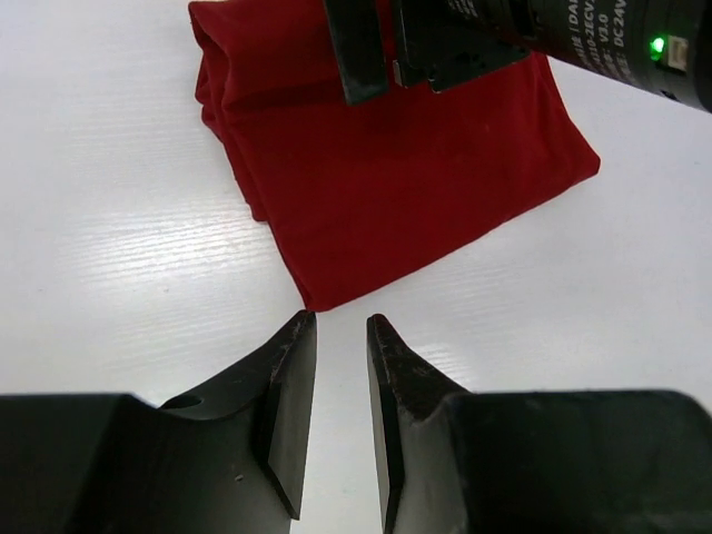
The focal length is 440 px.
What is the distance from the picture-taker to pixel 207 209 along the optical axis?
29.8 centimetres

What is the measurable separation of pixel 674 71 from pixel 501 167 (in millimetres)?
231

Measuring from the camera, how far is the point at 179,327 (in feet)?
0.97

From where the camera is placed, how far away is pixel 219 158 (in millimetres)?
299

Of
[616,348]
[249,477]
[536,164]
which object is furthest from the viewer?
[616,348]

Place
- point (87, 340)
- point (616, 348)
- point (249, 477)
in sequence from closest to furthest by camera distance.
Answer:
point (249, 477)
point (87, 340)
point (616, 348)

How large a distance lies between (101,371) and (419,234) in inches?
9.25

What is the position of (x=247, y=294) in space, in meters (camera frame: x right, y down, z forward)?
(-0.078, 0.015, 0.302)

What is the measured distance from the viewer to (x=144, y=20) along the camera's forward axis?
0.29 meters

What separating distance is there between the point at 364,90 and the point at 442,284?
171mm

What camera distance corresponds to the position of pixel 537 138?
0.32 meters

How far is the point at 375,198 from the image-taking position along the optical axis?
299mm

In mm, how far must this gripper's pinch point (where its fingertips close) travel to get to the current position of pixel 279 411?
63

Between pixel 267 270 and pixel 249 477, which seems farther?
pixel 267 270

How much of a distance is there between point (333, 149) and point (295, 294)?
0.10 meters

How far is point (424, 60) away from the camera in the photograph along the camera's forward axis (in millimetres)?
168

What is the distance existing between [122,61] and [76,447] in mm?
329

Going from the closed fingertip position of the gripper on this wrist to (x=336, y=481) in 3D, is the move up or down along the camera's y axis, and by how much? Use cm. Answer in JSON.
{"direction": "down", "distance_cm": 13.4}

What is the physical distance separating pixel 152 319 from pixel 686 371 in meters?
0.42

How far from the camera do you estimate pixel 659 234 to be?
354 millimetres

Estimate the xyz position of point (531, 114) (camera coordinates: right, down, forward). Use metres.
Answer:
(0.124, -0.115, 0.312)

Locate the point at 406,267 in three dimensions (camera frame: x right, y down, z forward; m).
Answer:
(0.034, -0.004, 0.311)

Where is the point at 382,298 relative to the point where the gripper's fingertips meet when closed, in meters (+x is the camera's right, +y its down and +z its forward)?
(0.023, 0.002, 0.168)

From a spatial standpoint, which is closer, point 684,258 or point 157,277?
point 157,277

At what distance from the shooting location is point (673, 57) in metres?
0.09

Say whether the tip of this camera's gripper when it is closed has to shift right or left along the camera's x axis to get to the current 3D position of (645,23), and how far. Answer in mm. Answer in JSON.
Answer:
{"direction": "right", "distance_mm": 62}

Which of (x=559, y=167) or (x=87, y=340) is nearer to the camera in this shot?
(x=87, y=340)
